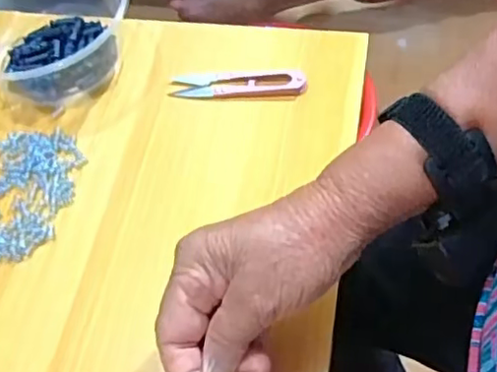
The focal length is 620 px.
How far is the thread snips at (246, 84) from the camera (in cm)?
47.2
